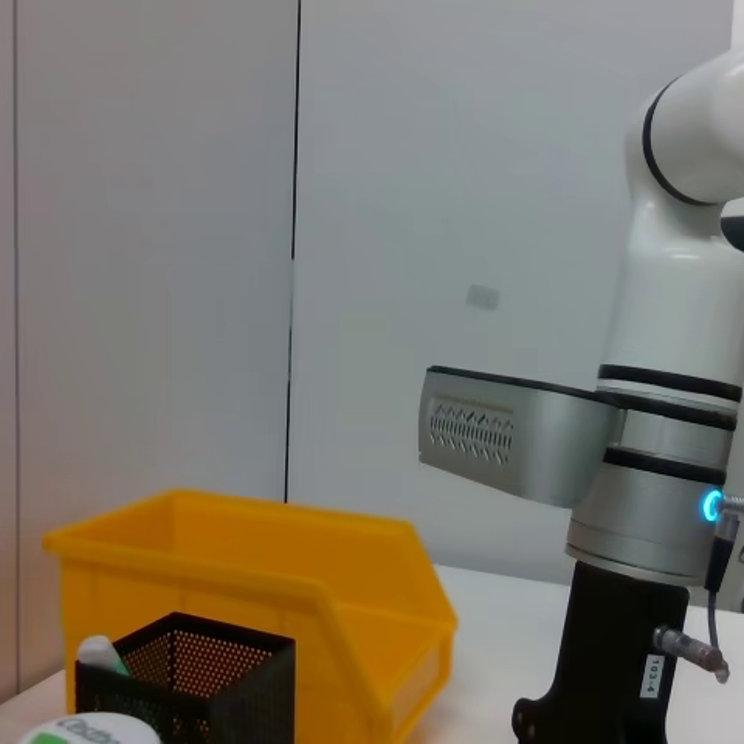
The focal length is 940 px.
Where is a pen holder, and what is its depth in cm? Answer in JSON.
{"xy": [182, 651], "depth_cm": 46.6}
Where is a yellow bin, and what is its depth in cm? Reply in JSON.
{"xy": [227, 577], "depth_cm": 49.2}
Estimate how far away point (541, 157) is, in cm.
86.5
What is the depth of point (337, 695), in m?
0.479
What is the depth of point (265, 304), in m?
0.903
